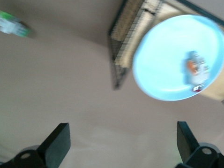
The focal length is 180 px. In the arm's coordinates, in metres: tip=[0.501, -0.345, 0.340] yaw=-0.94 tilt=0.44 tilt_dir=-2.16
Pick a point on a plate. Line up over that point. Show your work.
Plate: pixel (162, 60)
Where the gripper would land: (109, 18)
Gap right in the picture ≈ 0.093 m
Gap up in the picture ≈ -0.042 m
Picture right, in the arm's axes = (cos(yaw), sin(yaw)) = (cos(-0.94), sin(-0.94)) = (0.590, -0.808)
Picture up, in the arm's axes = (-sin(yaw), cos(yaw)) = (0.808, 0.590)
Move = gap right * picture right + gap up * picture up = 0.093 * (0.590, -0.808) + (-0.042) * (0.808, 0.590) = (0.021, -0.100) m
Goal = tip + move = (0.501, -0.345) + (0.021, -0.100) = (0.522, -0.445) m
Distance to move = sqrt(0.021^2 + (-0.100)^2) = 0.102 m
Lined up before moving (within 0.02 m)? 0.102 >= 0.02, so no
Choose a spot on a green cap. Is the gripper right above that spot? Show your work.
Green cap: pixel (11, 25)
Where the gripper would land: (109, 18)
Gap right in the picture ≈ -0.221 m
Gap up in the picture ≈ 0.010 m, after correcting for the viewing angle (in raw pixels, the point is below the landing spot)
Picture right, in the arm's axes = (cos(yaw), sin(yaw)) = (cos(-0.94), sin(-0.94)) = (0.590, -0.808)
Picture up, in the arm's axes = (-sin(yaw), cos(yaw)) = (0.808, 0.590)
Move = gap right * picture right + gap up * picture up = -0.221 * (0.590, -0.808) + 0.010 * (0.808, 0.590) = (-0.122, 0.184) m
Goal = tip + move = (0.501, -0.345) + (-0.122, 0.184) = (0.379, -0.161) m
Distance to move = sqrt((-0.122)^2 + 0.184^2) = 0.221 m
Lined up (within 0.02 m)? 0.221 >= 0.02, so no
